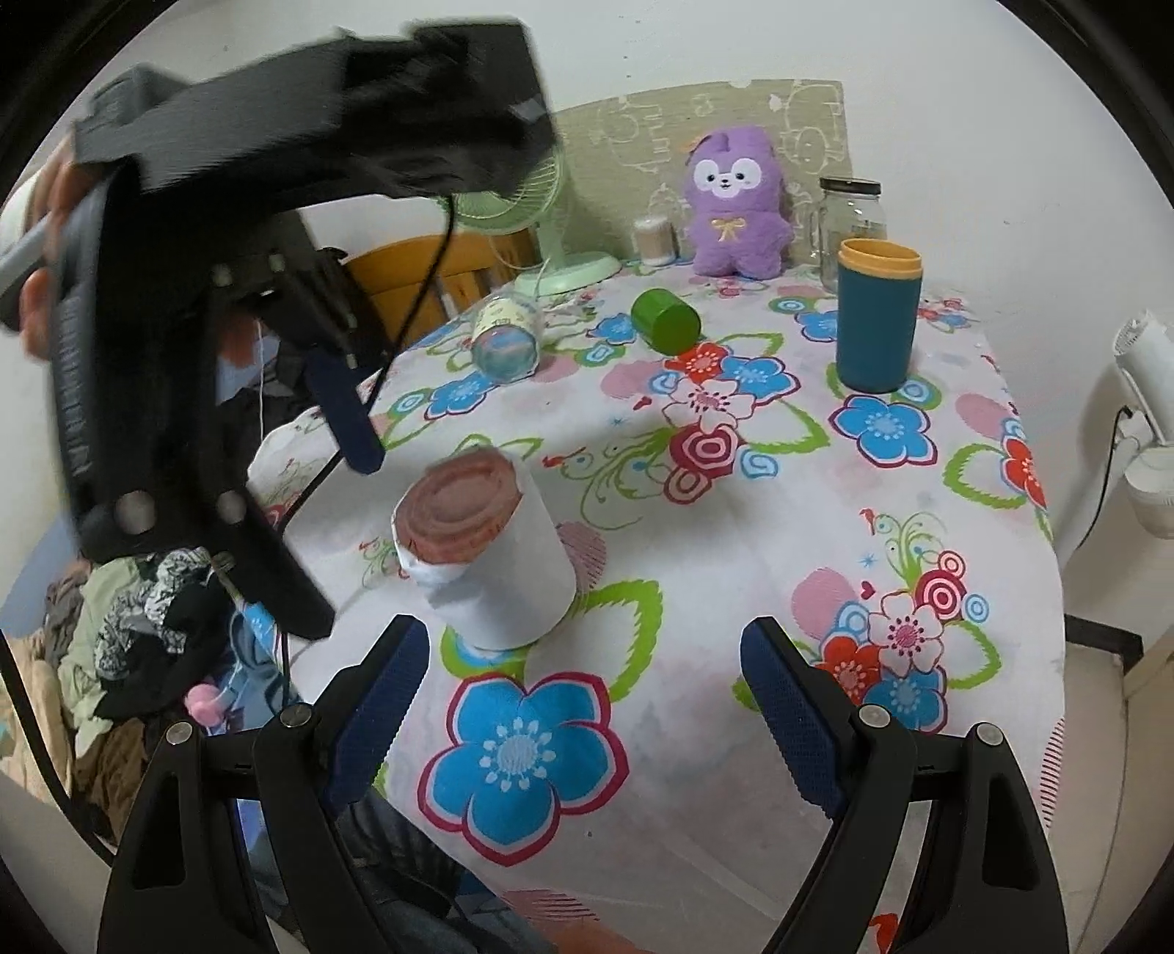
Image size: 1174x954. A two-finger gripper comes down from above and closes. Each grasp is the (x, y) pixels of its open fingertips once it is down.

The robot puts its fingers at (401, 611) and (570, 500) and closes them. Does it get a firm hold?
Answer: Yes

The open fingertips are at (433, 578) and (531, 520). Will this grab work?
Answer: No

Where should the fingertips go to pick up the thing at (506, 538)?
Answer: [[398, 597], [567, 500]]

